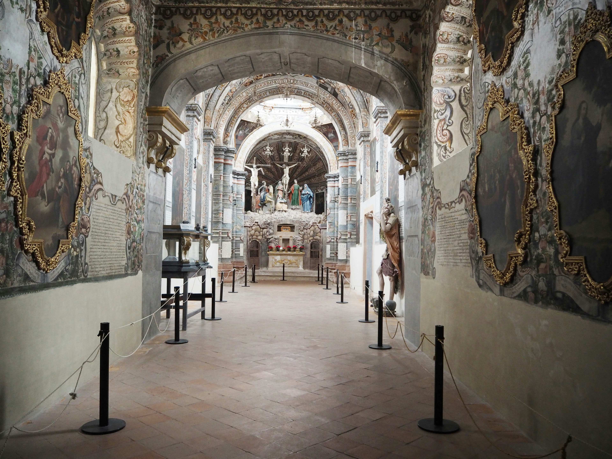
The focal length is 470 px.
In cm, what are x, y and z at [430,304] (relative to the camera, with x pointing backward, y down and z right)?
(-686, 109, 182)

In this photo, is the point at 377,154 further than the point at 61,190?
Yes

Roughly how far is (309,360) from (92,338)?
2867mm

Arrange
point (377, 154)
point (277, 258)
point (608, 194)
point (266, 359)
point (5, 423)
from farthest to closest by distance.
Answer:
point (277, 258) > point (377, 154) > point (266, 359) > point (5, 423) > point (608, 194)

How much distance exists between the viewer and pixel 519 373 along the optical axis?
13.3 ft

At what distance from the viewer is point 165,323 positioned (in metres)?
9.41

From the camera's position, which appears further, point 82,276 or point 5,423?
point 82,276

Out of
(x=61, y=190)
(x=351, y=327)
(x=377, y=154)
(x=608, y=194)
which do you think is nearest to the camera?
(x=608, y=194)

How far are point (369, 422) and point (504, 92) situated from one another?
11.0 feet

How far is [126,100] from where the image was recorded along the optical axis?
23.3ft

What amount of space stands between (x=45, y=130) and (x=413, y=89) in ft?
18.6

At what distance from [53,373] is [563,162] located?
195 inches

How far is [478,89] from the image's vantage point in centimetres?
527

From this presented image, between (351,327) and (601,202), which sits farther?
(351,327)

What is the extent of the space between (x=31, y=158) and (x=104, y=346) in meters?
1.82

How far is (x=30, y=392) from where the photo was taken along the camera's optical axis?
4258mm

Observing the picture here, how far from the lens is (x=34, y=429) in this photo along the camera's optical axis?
3996 mm

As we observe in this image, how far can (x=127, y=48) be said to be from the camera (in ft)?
23.2

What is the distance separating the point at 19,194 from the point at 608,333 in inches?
179

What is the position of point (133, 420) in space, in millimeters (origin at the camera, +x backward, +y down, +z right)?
(-4258, 1733, -1569)

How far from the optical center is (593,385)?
9.95ft

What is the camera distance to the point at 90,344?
5535 mm

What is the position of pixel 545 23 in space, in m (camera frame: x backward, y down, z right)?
(-3.73, -1.64, 1.90)
